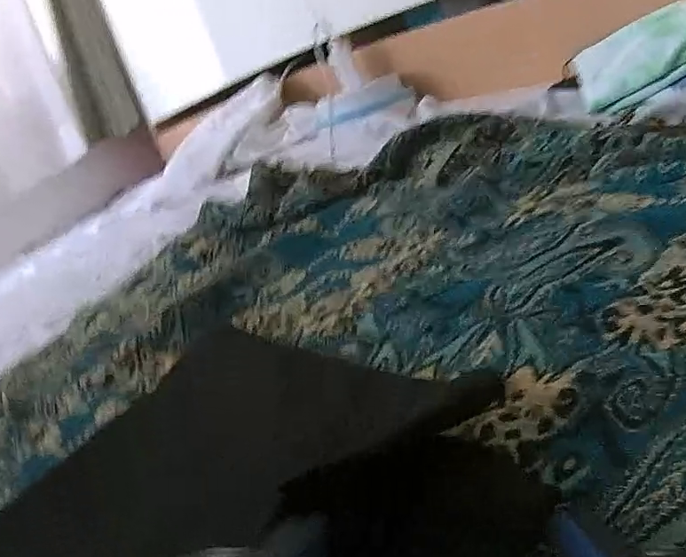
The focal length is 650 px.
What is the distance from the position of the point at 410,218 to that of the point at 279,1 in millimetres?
806

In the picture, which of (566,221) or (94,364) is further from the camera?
(94,364)

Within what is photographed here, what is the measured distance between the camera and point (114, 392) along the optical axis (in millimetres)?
360

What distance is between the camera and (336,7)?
96.1 centimetres

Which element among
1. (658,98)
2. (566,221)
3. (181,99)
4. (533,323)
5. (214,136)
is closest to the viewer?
(533,323)

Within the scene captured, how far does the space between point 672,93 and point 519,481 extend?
1.218 feet

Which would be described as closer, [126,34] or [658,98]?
[658,98]

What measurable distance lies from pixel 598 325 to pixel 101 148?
67.42 inches

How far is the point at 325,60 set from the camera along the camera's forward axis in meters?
1.051

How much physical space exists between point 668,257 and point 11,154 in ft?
5.598

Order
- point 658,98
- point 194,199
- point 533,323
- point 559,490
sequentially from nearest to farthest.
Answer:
point 559,490
point 533,323
point 658,98
point 194,199

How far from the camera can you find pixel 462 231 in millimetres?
332

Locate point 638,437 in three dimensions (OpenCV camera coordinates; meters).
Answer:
(0.074, 0.039, 0.152)

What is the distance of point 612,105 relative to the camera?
454 mm

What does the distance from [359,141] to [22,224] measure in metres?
1.214

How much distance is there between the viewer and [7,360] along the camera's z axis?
0.579 metres

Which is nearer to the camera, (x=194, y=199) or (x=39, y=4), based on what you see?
(x=194, y=199)

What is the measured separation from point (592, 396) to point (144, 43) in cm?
152.0

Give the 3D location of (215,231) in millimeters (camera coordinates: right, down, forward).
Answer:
(-111, -41, 570)

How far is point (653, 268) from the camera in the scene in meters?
0.224

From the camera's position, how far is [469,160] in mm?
432

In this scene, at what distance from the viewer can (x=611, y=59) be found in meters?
0.472

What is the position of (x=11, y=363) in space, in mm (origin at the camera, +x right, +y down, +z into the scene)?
(-310, 69, 561)
